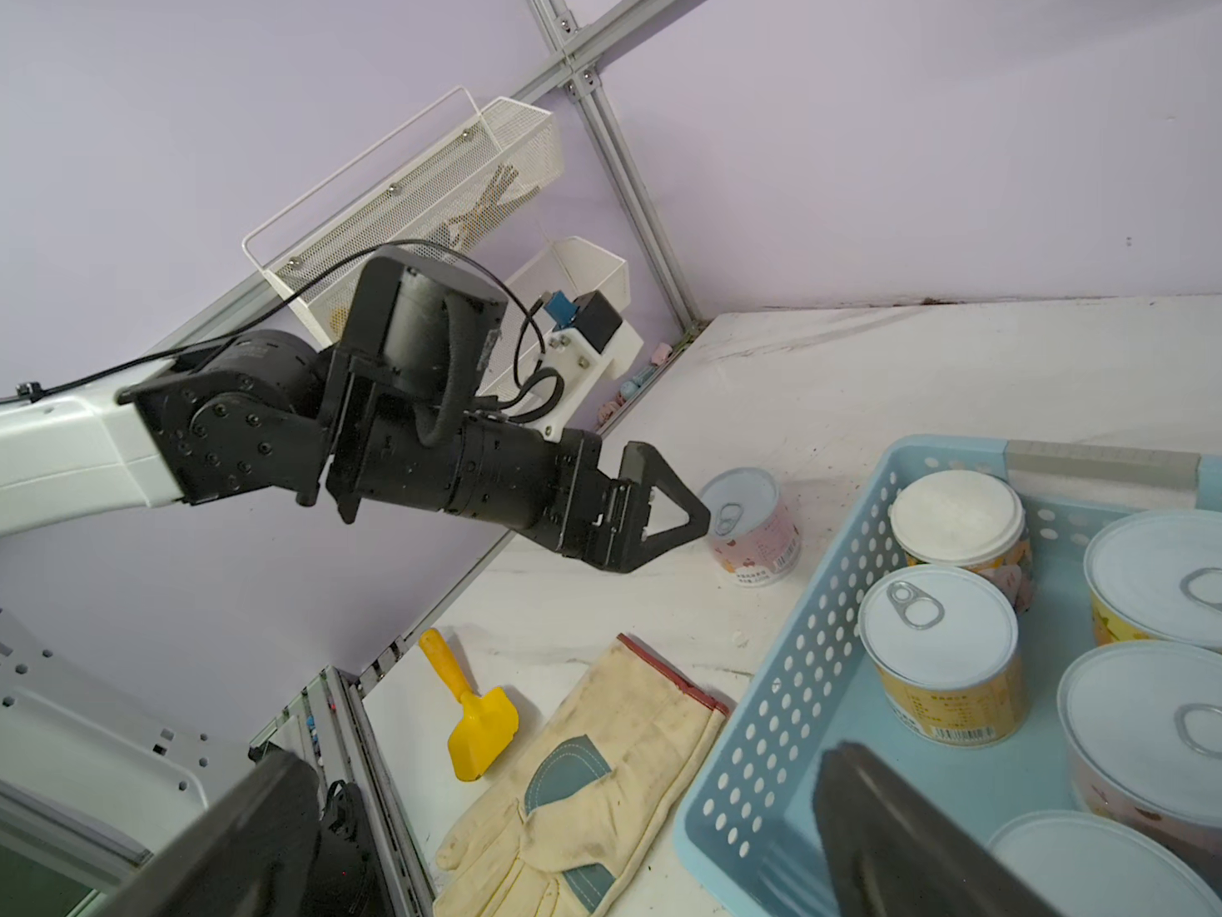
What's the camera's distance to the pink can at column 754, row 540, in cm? Around 44.5 centimeters.
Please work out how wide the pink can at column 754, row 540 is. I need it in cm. I'd put it at 6.8 centimeters.
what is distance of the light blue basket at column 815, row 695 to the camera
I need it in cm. I'd estimate 35.3 centimeters.
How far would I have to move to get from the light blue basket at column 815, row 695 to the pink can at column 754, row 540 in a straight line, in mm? It comes to 121 millimeters.
